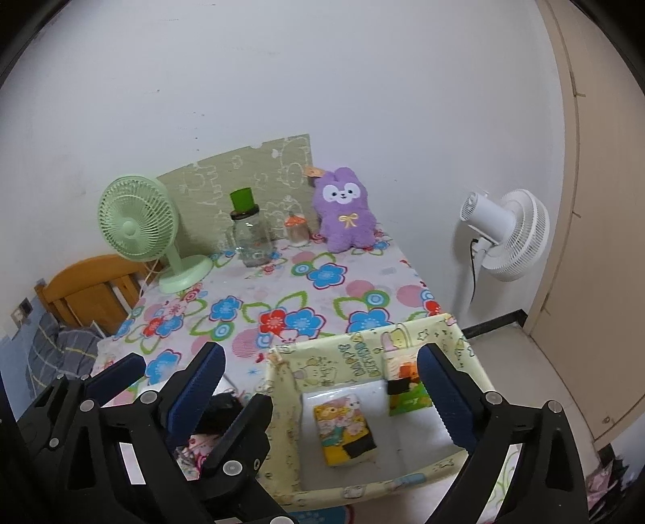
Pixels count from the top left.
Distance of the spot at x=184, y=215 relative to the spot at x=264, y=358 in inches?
20.7 inches
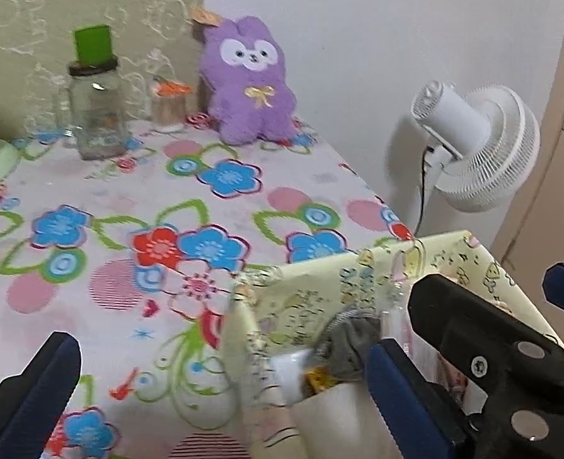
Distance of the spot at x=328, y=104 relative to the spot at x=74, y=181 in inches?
20.2 inches
